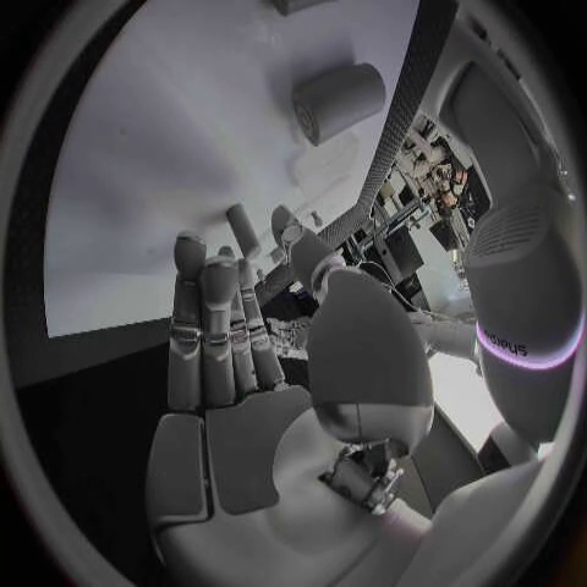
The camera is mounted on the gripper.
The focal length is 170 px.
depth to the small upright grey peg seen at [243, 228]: 5.1 inches
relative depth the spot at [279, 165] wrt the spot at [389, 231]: -39.0 inches
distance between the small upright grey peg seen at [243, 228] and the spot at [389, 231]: 52.6 inches
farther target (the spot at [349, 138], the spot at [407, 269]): The spot at [407, 269]
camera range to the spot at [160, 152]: 2.4 inches
